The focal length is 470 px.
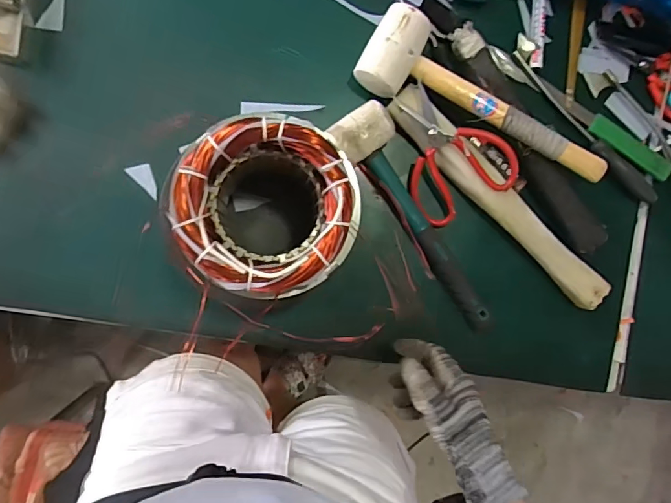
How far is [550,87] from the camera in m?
0.546

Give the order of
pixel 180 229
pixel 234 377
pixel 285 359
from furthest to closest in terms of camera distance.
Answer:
pixel 285 359, pixel 234 377, pixel 180 229

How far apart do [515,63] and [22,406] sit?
1235 mm

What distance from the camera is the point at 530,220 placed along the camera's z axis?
521 mm

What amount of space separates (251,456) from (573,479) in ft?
4.076

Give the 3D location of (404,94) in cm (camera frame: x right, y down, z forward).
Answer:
(7.5, -17.1, 50.9)

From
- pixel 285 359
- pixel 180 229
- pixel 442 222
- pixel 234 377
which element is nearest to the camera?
pixel 180 229

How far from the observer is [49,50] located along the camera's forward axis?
1.649 feet

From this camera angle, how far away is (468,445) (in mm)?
385

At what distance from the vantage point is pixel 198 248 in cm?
35.3

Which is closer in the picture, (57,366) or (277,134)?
(277,134)

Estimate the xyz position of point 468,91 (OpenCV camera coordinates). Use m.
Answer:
(0.144, -0.173, 0.500)

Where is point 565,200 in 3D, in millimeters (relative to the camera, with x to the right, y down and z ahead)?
(266, -59, 527)

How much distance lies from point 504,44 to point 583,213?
0.218 meters

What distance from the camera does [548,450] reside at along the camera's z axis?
128.8 centimetres

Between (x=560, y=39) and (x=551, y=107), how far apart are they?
8.5cm

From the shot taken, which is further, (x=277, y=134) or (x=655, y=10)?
(x=655, y=10)

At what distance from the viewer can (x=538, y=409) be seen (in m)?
1.249

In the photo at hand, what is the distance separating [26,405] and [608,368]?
120.3 centimetres

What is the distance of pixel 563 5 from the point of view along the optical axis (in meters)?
0.545

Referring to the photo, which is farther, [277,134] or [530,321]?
[530,321]

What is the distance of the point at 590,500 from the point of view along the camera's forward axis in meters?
1.357
